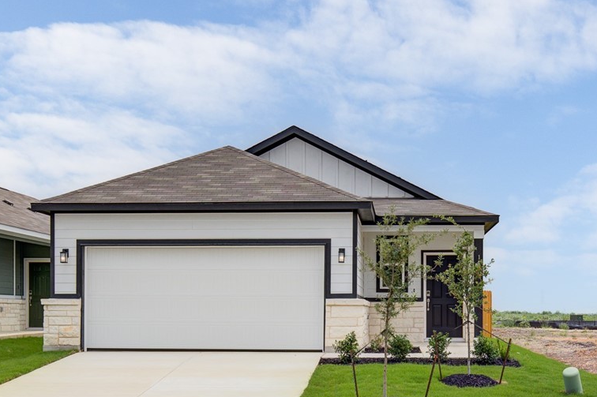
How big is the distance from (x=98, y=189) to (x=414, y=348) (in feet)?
26.9

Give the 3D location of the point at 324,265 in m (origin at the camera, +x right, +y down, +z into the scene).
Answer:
(0.56, 1.46, 17.56)

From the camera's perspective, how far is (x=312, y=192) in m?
18.0

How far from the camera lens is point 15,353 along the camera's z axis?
19640mm

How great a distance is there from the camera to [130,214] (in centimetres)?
1787

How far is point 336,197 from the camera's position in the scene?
17.6 metres

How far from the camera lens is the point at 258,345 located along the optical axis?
57.5 ft

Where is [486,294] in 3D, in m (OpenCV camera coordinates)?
(4.79, 2.44, 20.67)

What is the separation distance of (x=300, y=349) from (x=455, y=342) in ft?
18.3

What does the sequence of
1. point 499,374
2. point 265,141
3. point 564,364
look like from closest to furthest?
point 499,374 → point 564,364 → point 265,141

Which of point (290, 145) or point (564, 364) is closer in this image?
point (564, 364)

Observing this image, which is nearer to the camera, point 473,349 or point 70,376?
point 70,376

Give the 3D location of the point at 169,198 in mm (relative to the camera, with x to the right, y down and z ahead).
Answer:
(-2877, -1, 17828)

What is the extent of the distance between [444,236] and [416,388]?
8.81 meters

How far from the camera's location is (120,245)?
17841mm

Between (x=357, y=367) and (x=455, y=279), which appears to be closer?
(x=357, y=367)

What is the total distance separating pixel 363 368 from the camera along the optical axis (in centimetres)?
1492

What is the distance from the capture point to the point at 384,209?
21.0 m

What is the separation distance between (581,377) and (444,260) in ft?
23.2

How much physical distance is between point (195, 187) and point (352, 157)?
549 centimetres

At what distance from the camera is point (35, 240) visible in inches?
950

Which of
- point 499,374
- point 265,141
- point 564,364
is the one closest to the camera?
point 499,374

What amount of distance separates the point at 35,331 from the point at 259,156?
29.3 ft
